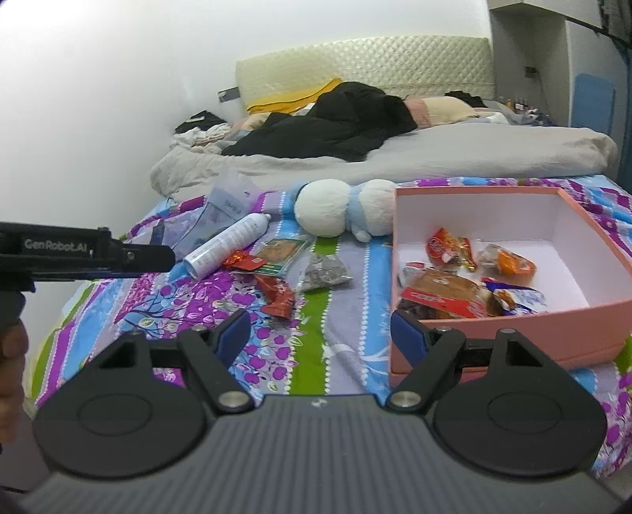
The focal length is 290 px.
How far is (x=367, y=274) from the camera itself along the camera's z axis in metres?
0.490

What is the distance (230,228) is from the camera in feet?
2.032

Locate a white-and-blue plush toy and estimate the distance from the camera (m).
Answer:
(343, 212), 0.567 m

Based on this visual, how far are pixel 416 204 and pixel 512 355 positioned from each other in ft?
1.501

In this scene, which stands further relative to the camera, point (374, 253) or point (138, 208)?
point (138, 208)

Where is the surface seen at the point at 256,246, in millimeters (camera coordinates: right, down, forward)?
(-143, 4, 637)

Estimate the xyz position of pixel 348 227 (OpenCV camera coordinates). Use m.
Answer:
(0.055, -0.035, 0.584)

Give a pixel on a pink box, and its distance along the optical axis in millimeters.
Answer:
(552, 320), 212 millimeters

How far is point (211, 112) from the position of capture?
2027mm

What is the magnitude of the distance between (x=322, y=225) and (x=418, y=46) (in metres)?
1.746

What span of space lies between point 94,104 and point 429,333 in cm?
169.9

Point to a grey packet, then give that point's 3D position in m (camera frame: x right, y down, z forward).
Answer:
(325, 271), at (0.007, 0.043, 0.483)

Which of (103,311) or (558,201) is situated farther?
(103,311)

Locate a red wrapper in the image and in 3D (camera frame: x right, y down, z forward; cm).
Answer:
(278, 293), at (-7.2, 8.3, 48.6)

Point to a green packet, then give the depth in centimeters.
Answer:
[283, 253], 57.5 centimeters

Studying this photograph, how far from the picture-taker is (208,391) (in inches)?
2.29

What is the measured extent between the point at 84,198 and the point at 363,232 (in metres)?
1.306

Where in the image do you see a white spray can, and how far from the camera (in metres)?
(229, 244), 0.592 metres

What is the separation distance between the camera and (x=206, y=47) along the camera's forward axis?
1727 mm

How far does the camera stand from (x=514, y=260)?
388 mm

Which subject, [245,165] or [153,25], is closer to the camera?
[245,165]

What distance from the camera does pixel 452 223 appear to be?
1.662 ft

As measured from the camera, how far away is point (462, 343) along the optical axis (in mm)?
80
